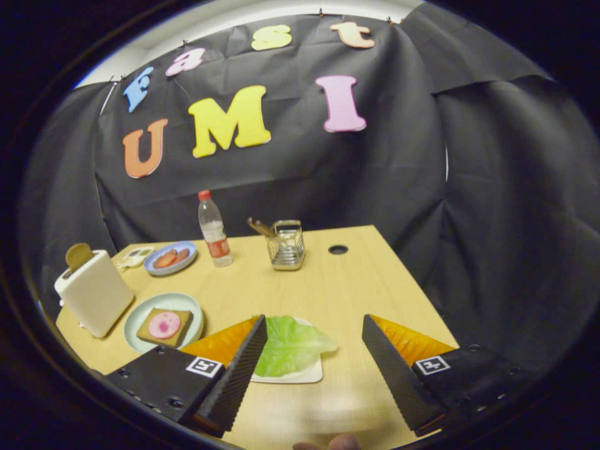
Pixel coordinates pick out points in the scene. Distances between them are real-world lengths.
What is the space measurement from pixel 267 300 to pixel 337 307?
0.480 ft

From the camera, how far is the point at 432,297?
73.9 centimetres

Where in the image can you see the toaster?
(94,293)

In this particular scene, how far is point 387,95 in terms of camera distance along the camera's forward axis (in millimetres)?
586

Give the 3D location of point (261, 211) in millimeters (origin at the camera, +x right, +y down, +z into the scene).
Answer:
(-159, -64, 823)

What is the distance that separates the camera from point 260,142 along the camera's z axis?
28.75 inches

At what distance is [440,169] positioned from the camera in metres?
0.624

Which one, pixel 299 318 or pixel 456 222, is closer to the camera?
pixel 299 318

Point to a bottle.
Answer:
(214, 230)

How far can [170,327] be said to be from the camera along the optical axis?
0.248 meters

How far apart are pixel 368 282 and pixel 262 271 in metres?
0.265

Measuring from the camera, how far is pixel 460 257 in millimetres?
569

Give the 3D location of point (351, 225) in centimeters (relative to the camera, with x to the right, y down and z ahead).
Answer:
(21.8, 0.1, 83.6)

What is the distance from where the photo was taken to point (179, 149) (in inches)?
28.85

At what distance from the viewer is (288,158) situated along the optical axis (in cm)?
74.7

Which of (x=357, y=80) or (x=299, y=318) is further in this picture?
(x=357, y=80)

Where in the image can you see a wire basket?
[286,245]

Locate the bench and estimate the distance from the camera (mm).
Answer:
[342, 281], 409 mm

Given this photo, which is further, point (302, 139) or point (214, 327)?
point (302, 139)

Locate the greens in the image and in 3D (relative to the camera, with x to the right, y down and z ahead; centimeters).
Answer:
(289,344), at (-1.9, 19.2, 23.7)

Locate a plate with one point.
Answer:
[133, 321]

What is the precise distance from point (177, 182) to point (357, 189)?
799 millimetres

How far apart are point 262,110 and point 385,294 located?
0.826 meters
